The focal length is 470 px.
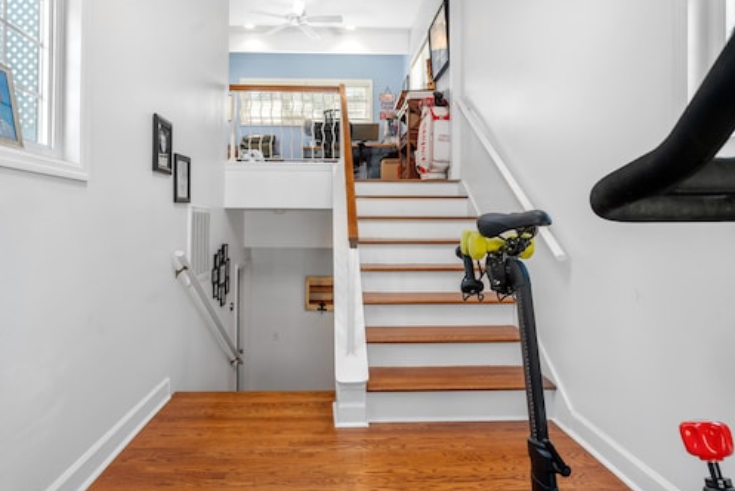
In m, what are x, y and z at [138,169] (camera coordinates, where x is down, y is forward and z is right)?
(-0.40, 2.38, -1.20)

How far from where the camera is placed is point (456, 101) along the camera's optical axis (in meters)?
4.67

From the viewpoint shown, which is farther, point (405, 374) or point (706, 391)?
point (405, 374)

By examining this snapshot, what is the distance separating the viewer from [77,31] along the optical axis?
179 centimetres

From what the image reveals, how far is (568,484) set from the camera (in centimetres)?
200

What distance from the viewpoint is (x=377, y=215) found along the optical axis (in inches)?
166

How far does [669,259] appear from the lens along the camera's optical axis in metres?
1.75

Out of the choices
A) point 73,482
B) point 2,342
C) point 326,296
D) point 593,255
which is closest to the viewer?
point 2,342

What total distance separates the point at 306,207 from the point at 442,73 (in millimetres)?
2294

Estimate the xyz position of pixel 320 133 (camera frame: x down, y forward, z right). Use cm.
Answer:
(-161, 663, -68)

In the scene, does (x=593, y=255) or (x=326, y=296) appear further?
(x=326, y=296)

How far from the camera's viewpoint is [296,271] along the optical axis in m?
6.74

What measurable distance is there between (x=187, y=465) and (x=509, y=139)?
2.77 meters

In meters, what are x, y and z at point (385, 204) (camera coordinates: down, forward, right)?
(-0.37, 4.24, 0.16)

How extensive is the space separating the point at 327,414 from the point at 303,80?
7551mm

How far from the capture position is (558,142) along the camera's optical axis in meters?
2.52

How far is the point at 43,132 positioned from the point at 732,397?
2.57 metres

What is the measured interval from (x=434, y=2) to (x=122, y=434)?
6.17m

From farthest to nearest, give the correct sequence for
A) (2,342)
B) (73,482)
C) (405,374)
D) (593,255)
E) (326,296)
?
(326,296) → (405,374) → (593,255) → (73,482) → (2,342)

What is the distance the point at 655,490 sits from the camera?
184cm

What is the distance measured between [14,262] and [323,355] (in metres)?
5.68

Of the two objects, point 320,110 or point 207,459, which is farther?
point 320,110

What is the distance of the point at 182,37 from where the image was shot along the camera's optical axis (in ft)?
9.97
